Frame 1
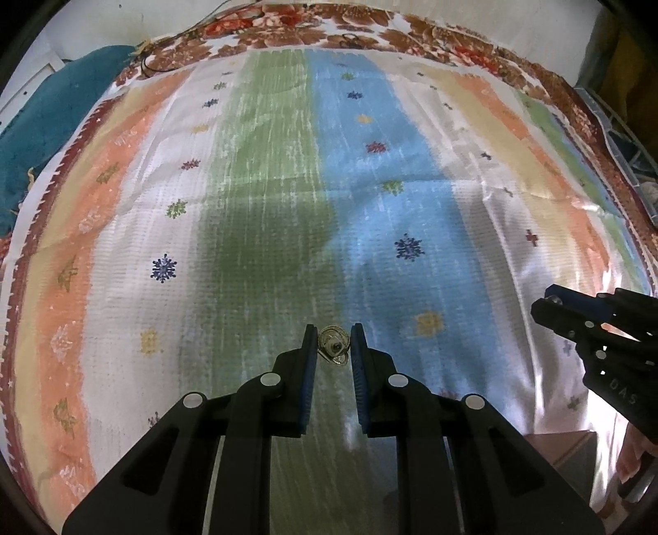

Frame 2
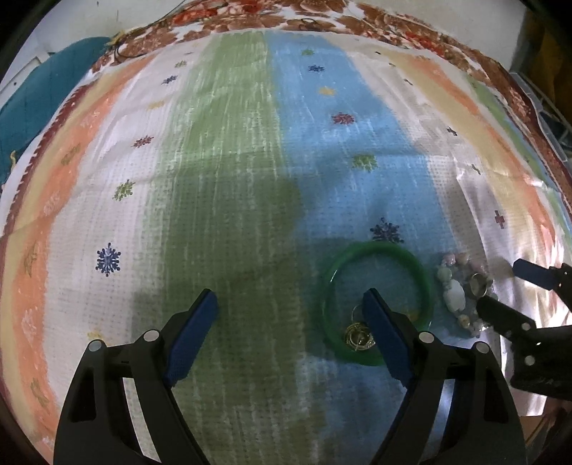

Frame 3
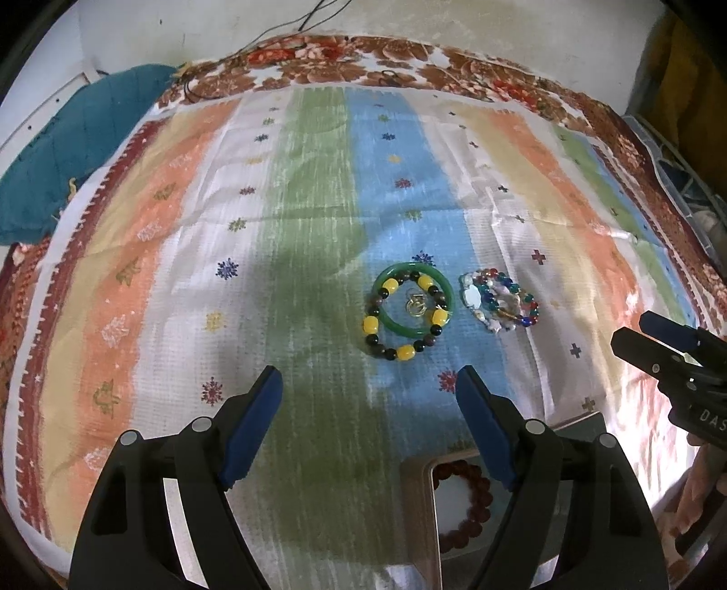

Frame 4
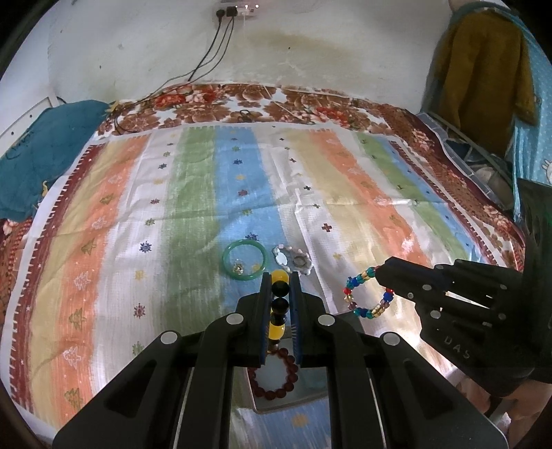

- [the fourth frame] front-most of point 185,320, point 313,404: Point 313,404.
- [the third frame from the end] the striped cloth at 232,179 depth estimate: 14 cm.
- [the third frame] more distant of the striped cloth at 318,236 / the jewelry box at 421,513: The striped cloth.
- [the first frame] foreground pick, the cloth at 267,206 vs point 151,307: Point 151,307.
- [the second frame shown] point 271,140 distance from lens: 16 cm.
